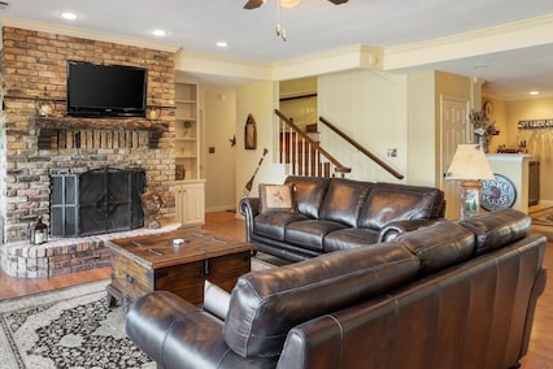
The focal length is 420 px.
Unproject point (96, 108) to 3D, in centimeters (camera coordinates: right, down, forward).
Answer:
(-210, -89, 471)

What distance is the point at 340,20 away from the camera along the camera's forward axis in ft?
14.0

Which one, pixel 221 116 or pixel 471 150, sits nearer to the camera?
pixel 471 150

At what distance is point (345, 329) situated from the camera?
4.39 ft

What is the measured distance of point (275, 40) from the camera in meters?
5.14

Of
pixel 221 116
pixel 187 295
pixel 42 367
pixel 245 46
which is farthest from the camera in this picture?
pixel 221 116

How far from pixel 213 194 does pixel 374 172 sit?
339 cm

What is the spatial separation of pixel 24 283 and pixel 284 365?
145 inches

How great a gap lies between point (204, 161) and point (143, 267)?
5275mm

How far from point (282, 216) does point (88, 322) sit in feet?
7.59

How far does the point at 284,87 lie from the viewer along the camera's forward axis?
8.49m

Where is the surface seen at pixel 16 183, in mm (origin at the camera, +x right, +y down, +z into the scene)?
(-2743, -11, 4275)

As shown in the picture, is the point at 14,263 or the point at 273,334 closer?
the point at 273,334

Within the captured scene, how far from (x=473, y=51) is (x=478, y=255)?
11.6ft

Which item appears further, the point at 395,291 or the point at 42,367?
the point at 42,367

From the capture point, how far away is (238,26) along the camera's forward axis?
14.7ft

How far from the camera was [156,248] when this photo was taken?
3237 millimetres

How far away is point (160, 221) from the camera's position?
17.2 feet

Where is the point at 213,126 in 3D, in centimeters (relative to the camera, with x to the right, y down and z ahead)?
(-127, -117, 822)

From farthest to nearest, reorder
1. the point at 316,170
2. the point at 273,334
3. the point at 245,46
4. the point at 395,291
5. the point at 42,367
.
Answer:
the point at 316,170 → the point at 245,46 → the point at 42,367 → the point at 395,291 → the point at 273,334

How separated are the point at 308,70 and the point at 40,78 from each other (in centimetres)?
359

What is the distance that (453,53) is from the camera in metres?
5.05

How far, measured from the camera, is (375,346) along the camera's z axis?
1.47m
